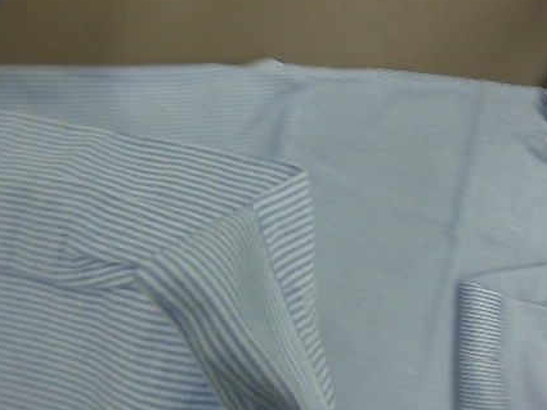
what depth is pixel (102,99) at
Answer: It's about 28.9 cm away.
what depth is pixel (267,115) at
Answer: It's about 32.0 cm away.
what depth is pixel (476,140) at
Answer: It's about 37.1 cm away.
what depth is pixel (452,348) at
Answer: It's about 34.2 cm away.
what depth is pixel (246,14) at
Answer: It's about 32.4 cm away.
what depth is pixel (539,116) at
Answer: It's about 39.2 cm away.
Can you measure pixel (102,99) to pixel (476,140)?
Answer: roughly 22.5 cm
